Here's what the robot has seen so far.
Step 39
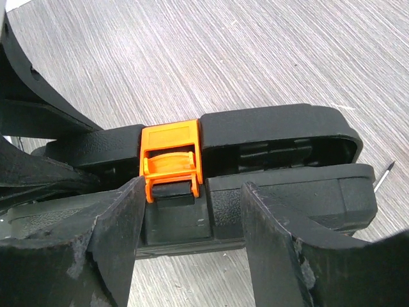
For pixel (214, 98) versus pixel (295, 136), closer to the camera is pixel (295, 136).
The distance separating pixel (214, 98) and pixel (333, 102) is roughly 14.1 centimetres.
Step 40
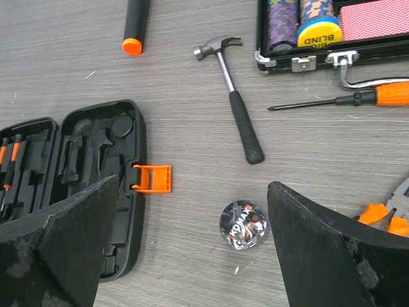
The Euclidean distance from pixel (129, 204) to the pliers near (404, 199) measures 29.9 centimetres.
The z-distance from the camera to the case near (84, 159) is 41.2 centimetres.
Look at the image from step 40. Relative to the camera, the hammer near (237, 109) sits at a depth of 36.6 centimetres.
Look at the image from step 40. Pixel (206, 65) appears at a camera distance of 42.9 centimetres.
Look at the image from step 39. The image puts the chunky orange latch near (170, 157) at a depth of 16.9 centimetres.
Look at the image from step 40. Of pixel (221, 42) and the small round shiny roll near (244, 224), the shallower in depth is the small round shiny roll near (244, 224).
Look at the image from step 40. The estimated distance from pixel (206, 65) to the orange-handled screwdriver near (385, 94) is 24.2 centimetres.
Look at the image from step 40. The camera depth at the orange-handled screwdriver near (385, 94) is 30.8 centimetres.
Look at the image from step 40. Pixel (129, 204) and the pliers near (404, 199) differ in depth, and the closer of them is the pliers near (404, 199).
